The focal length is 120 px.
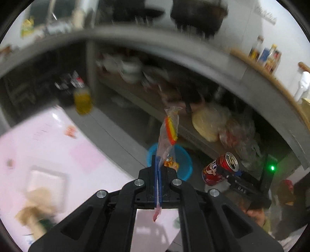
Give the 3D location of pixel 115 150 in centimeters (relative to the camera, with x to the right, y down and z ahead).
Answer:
(-29.4, 15.1, 84.8)

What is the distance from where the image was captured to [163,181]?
86 mm

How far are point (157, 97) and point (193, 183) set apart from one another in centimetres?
66.0

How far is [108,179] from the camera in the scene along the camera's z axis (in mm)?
257

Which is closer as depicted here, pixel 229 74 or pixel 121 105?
pixel 229 74

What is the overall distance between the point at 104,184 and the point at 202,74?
17.61 inches

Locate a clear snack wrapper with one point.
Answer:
(168, 133)

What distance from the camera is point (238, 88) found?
299 mm

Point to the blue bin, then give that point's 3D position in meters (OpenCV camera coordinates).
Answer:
[186, 166], at (0.185, 0.219, 0.672)

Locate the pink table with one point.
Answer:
[48, 147]

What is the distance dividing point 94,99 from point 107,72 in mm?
306

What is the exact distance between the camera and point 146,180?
0.09 m

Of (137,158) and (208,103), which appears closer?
(208,103)

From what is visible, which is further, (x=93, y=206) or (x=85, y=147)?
(x=85, y=147)

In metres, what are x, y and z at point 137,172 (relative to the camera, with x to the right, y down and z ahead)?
(-0.122, 0.288, 0.768)

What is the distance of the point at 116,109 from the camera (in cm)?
113.8

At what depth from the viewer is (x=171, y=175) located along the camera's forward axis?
3.64 inches

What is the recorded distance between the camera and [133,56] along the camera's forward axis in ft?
3.17

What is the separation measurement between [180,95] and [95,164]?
488 mm

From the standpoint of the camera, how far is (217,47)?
24.2 centimetres
